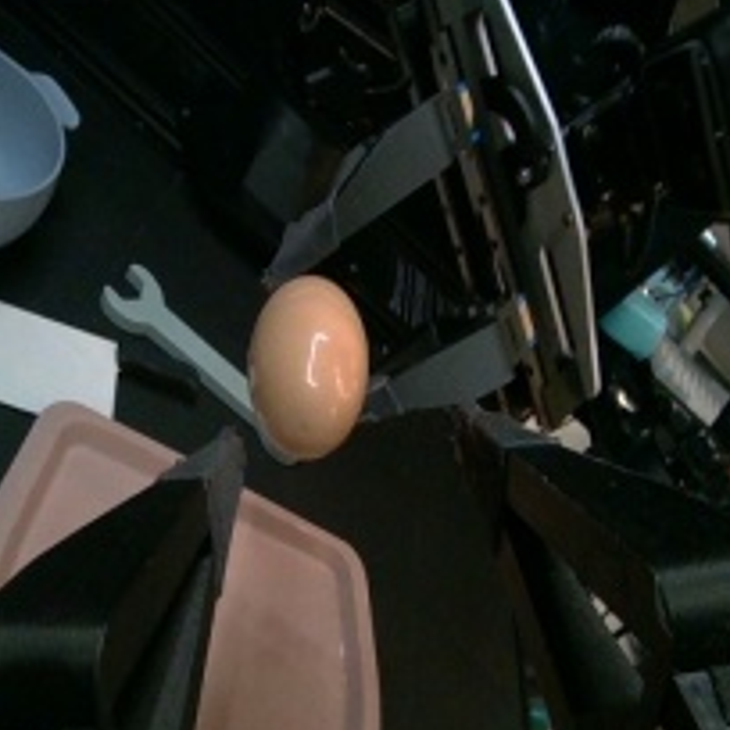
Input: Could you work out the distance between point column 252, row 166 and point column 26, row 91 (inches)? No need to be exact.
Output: about 6 inches
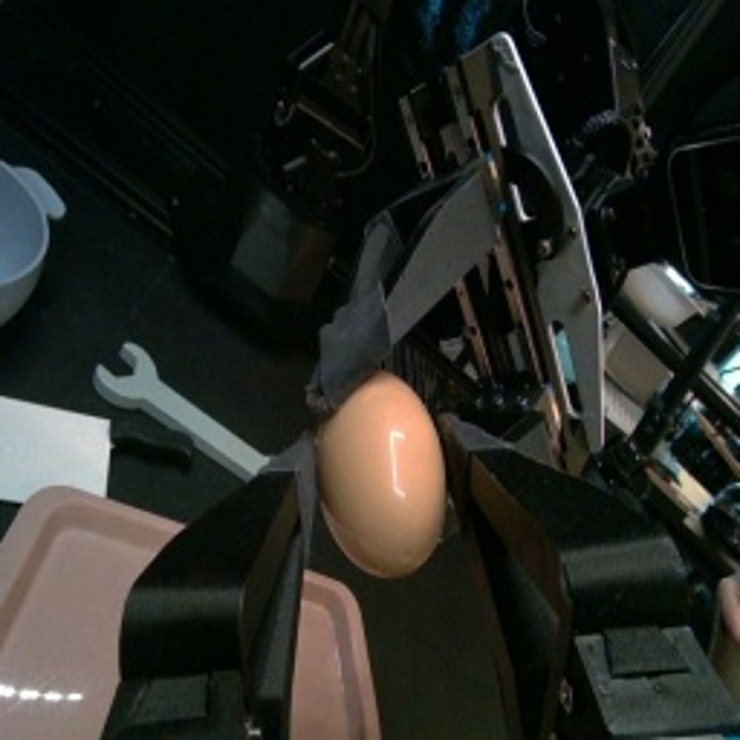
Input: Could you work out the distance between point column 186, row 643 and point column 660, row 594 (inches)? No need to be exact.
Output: about 3 inches
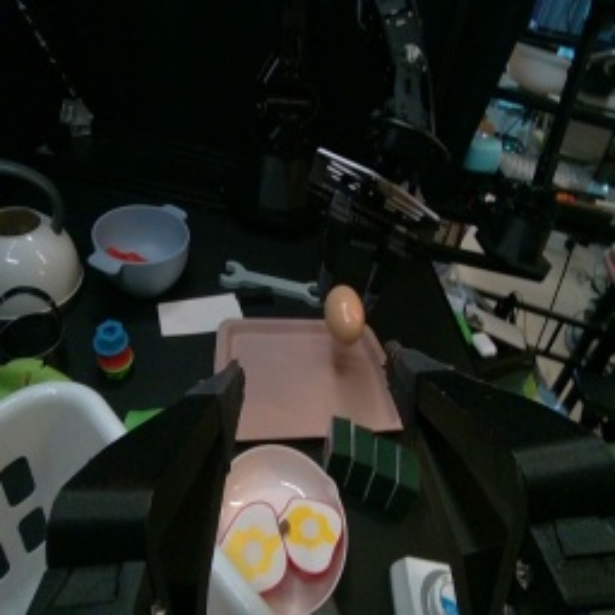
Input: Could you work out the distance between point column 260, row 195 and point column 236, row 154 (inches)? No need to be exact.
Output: about 7 inches
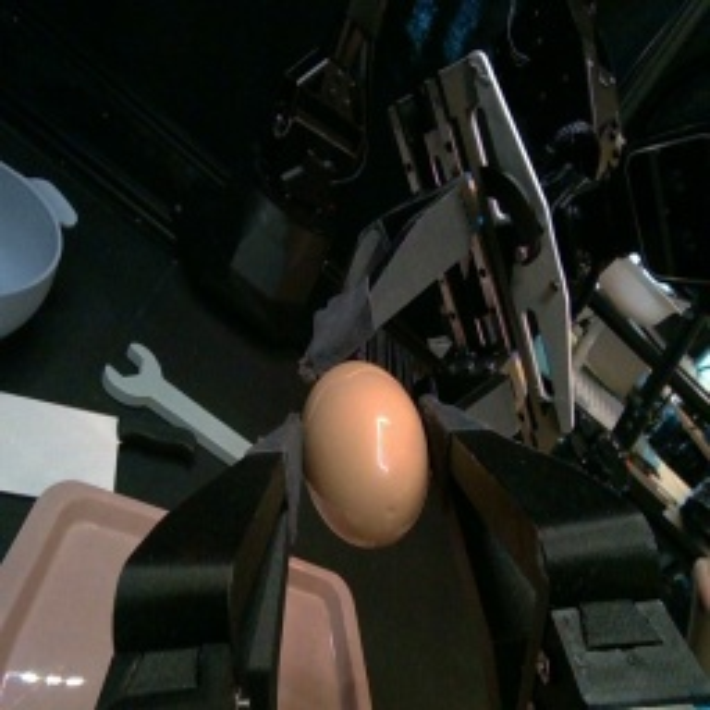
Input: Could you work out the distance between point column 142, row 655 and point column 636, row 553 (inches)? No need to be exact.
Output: about 3 inches
